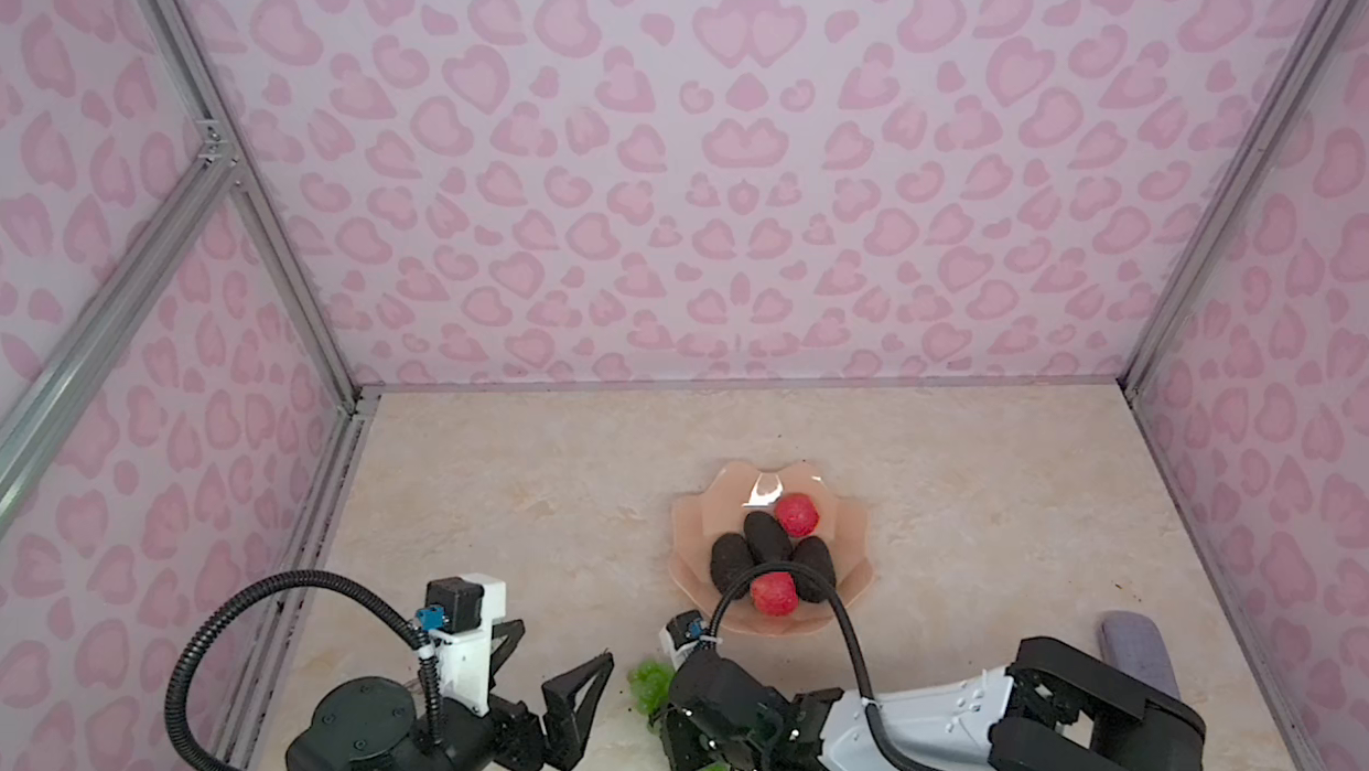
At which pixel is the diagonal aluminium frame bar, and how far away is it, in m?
(207, 161), 0.921 m
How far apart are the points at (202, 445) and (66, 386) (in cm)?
25.7
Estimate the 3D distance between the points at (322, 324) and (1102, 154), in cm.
104.8
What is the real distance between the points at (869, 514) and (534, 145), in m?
0.621
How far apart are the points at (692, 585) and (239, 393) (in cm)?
60.8
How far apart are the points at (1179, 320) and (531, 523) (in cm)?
93.6
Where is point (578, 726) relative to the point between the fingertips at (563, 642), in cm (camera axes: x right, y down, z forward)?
2.0, 4.8, -6.0
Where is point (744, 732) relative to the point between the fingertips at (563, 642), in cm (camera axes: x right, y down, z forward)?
14.7, 8.1, 2.6
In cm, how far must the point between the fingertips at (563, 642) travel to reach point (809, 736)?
21.1
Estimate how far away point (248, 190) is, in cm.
98.5
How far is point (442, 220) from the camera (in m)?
1.055
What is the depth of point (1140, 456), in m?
1.155
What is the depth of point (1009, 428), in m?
1.187
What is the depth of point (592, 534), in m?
1.071
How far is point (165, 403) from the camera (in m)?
0.876
